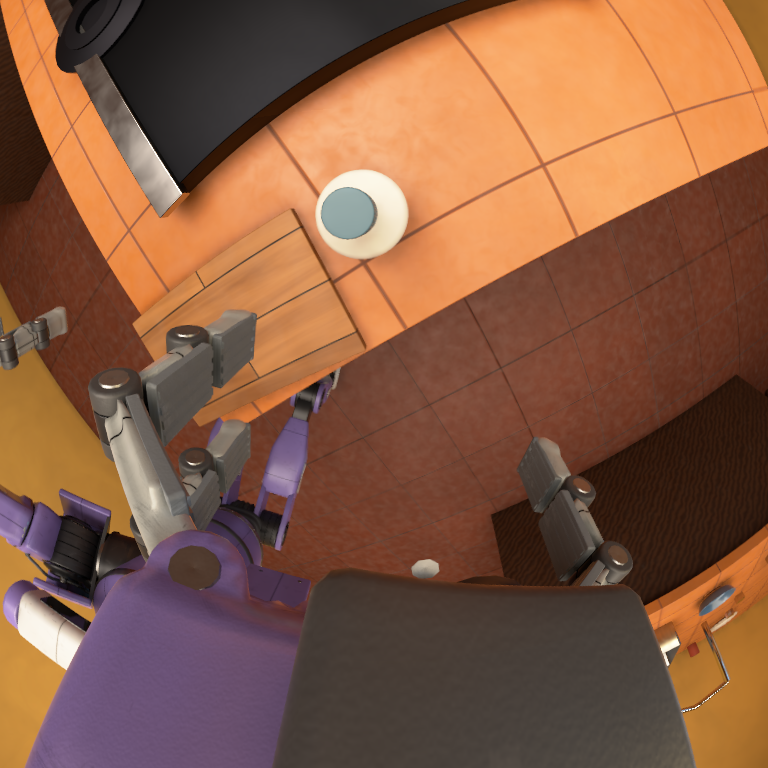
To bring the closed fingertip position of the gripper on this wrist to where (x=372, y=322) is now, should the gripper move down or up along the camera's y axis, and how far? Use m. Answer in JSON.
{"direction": "up", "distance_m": 0.104}

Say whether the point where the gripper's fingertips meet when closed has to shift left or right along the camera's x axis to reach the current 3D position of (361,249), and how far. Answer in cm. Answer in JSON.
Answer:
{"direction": "left", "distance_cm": 2.4}

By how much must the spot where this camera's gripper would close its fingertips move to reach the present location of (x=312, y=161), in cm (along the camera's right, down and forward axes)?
(-9.7, -30.6, 23.5)

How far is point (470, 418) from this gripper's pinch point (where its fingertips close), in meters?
1.50

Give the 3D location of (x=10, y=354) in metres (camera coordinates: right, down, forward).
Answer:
(-0.261, -0.021, 0.146)

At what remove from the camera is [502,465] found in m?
1.72

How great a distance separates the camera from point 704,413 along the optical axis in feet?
4.58

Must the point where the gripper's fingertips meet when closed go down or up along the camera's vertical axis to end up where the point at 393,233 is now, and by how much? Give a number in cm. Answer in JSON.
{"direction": "up", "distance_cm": 15.0}

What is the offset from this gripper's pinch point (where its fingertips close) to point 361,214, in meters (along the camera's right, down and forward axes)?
(-0.019, -0.134, 0.070)

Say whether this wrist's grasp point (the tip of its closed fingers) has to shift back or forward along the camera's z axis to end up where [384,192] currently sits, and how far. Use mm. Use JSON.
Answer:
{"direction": "forward", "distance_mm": 115}

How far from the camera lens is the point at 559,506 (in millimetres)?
116

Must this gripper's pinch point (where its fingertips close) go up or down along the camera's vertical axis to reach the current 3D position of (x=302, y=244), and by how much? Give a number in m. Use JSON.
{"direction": "up", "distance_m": 0.198}

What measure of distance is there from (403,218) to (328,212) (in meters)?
0.09

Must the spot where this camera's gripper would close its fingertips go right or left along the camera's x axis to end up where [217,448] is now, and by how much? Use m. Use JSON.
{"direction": "left", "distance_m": 0.074}

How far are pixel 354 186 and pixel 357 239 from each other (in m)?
0.05

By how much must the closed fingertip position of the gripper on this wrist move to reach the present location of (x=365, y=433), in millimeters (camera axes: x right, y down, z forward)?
(-92, 218, 1512)

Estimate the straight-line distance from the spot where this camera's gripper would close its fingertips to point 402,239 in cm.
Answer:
34.7

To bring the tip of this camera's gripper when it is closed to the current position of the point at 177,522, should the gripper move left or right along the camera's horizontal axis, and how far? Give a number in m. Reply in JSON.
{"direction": "left", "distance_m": 0.040}

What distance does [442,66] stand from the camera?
0.32m

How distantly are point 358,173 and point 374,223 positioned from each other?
67 mm
